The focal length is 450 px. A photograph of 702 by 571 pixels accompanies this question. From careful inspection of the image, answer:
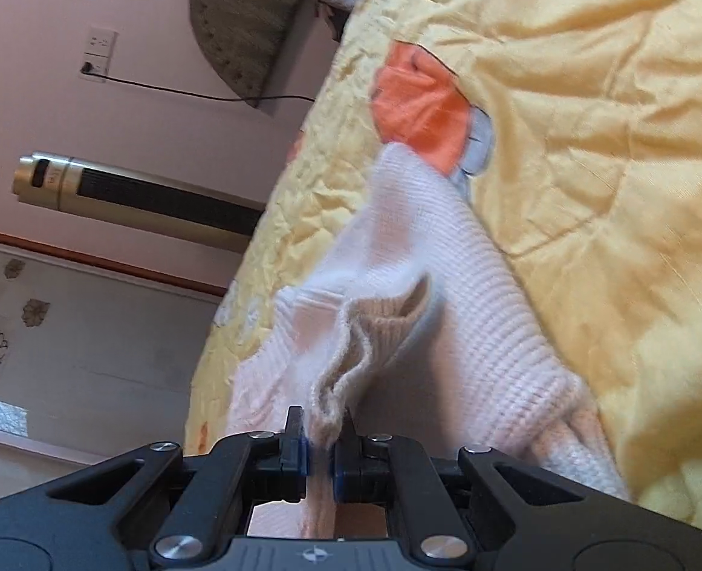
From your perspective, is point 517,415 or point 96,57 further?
point 96,57

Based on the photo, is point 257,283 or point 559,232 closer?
point 559,232

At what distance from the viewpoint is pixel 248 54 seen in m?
1.140

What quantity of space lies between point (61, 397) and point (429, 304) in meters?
1.248

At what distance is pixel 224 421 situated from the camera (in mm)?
554

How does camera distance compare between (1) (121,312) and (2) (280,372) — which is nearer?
(2) (280,372)

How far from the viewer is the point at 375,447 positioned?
9.8cm

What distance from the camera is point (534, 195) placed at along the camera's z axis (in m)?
0.168

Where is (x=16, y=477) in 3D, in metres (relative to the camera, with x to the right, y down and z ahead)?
(-0.831, 0.473, 0.822)

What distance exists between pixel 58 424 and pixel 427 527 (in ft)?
4.113

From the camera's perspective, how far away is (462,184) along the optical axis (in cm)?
21.6

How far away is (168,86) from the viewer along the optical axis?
1166 mm

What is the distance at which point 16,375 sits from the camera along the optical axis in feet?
3.302

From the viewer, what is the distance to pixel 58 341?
3.833 feet

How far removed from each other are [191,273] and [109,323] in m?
0.385

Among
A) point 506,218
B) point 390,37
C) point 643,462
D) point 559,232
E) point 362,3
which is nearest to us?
point 643,462

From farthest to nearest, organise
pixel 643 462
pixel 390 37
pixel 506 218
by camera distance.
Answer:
pixel 390 37 > pixel 506 218 > pixel 643 462

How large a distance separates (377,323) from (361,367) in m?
0.017

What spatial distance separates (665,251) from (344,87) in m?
0.416

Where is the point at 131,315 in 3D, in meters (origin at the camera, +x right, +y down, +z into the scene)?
(-0.737, 0.096, 1.393)

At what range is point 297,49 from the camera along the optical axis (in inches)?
45.64

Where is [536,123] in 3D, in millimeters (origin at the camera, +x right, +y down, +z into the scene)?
(78, -68, 170)

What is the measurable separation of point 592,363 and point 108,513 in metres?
0.134
